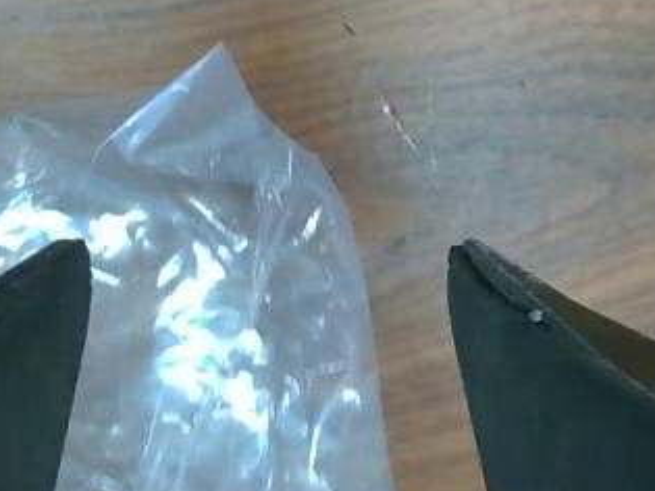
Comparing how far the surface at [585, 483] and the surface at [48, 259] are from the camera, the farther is the surface at [48, 259].
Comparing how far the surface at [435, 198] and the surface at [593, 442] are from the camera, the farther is the surface at [435, 198].
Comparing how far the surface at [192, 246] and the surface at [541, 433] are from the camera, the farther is the surface at [192, 246].
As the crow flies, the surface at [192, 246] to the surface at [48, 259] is 8.7 cm.
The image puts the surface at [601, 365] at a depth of 9.1 cm.
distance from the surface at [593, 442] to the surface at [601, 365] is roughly 0.8 cm
